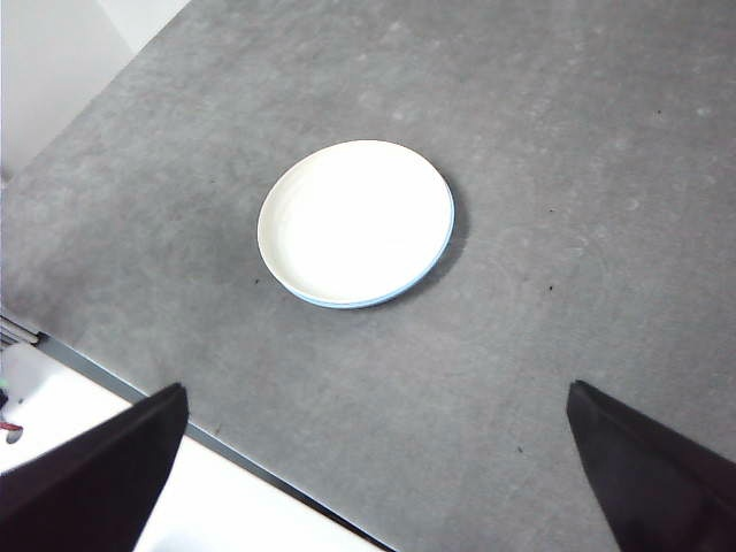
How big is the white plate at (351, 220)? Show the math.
Physical size ≈ 20.1 cm
Edge pixels: (289, 290), (422, 157)
Apparent size = √((422 - 289)² + (290 - 157)²) = 188 px
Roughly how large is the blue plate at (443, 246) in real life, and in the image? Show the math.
Physical size ≈ 20.1 cm
Edge pixels: (278, 281), (433, 165)
Apparent size = √((433 - 278)² + (281 - 165)²) = 194 px
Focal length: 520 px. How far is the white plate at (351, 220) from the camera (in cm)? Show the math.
Depth = focal length · physical size / apparent size = 520 · 20.1 / 188 = 55.6 cm
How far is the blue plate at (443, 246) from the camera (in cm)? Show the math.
Depth = focal length · physical size / apparent size = 520 · 20.1 / 194 = 53.9 cm
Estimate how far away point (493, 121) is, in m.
0.595
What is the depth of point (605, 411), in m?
0.104
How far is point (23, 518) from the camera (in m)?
0.073
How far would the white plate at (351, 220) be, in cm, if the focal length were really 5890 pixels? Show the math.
Depth = focal length · physical size / apparent size = 5890 · 20.1 / 188 = 629.7 cm
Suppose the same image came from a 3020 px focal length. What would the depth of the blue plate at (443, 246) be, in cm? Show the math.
Depth = focal length · physical size / apparent size = 3020 · 20.1 / 194 = 312.9 cm
